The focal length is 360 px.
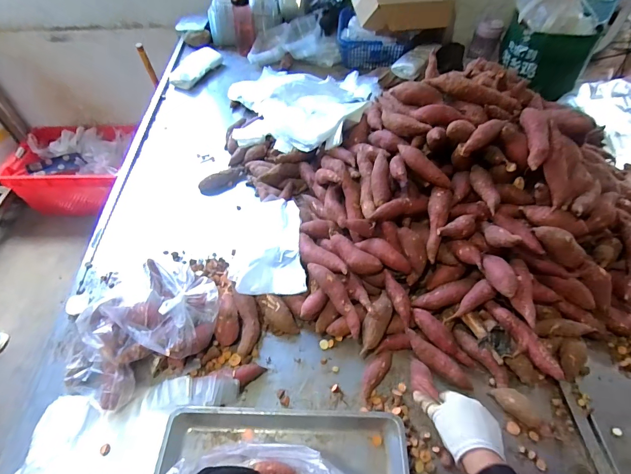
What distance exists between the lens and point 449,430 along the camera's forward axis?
497mm

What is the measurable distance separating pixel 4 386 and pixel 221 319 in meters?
1.509

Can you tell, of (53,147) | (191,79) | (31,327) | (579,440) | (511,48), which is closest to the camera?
(579,440)

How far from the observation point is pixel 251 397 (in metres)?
0.642

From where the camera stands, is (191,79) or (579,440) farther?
(191,79)

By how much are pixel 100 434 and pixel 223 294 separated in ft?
1.004

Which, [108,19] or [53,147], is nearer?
[108,19]

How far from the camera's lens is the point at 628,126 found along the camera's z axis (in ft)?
3.380

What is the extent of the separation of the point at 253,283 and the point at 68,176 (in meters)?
1.723

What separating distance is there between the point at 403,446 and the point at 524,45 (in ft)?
3.837

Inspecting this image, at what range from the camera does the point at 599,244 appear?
27.08 inches

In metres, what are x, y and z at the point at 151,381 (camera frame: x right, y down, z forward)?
(-0.297, 0.261, 0.654)

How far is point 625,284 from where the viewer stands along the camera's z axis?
659mm

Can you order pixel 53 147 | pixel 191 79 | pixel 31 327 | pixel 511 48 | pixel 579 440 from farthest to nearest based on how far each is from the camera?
1. pixel 53 147
2. pixel 31 327
3. pixel 191 79
4. pixel 511 48
5. pixel 579 440

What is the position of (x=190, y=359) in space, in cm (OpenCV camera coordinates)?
(-23.2, 22.7, 67.0)

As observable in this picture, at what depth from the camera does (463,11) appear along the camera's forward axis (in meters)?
1.248

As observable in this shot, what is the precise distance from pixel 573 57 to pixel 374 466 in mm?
1248

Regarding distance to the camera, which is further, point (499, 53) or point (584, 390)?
point (499, 53)

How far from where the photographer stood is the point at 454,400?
0.533m

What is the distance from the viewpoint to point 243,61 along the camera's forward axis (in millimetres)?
1426

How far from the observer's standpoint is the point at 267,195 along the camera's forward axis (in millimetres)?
869

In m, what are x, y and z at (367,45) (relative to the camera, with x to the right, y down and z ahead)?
(0.181, -0.663, 1.251)

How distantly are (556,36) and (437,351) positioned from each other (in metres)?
1.050
